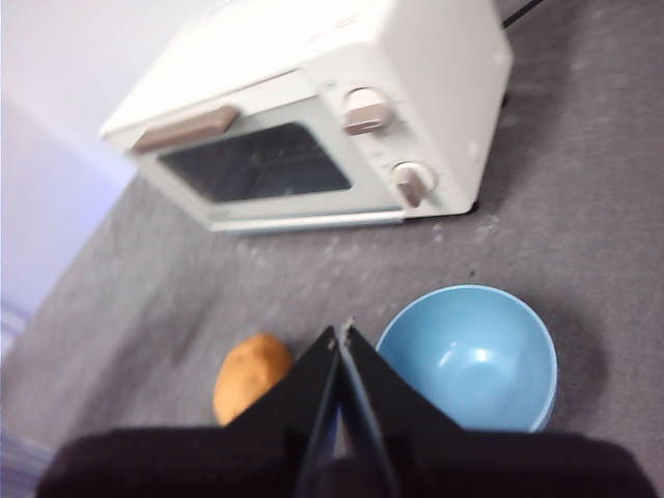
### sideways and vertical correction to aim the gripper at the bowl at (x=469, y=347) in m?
It needs 0.097m to the right and 0.124m down.

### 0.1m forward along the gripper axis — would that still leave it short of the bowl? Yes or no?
Yes.

